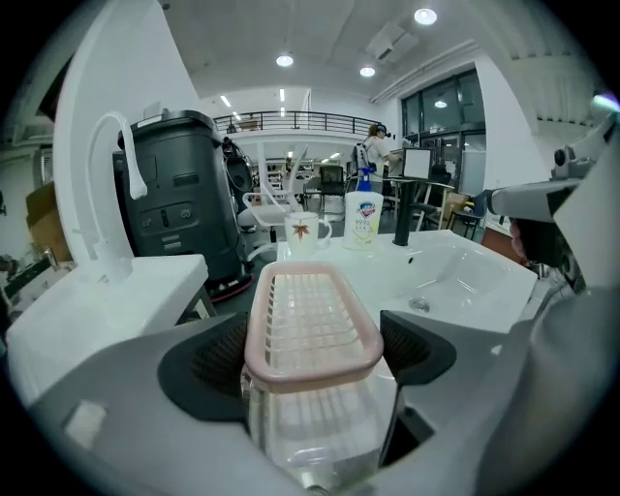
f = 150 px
Which is nearer in depth, point (362, 210) or point (261, 242)?

point (362, 210)

What is the depth value of point (209, 155)? Use feet. No need to be exact. Leave out the unit.

2

Where along the depth axis is point (442, 179), counting from the camera? Use feet. No need to be exact. Leave out the unit.

6

Which is at less depth: point (263, 116) or point (427, 172)?

point (427, 172)

In the actual world, point (209, 155) is how far from point (442, 179)? Use feet. No need to be exact. Leave out the unit.

10

what is distance of point (191, 231) to the camera
Use feet. No need to be exact. Leave out the unit.

2

Distance of point (191, 231) relative to point (427, 172)? Use feet. No need to be exact. Leave out the unit.

8

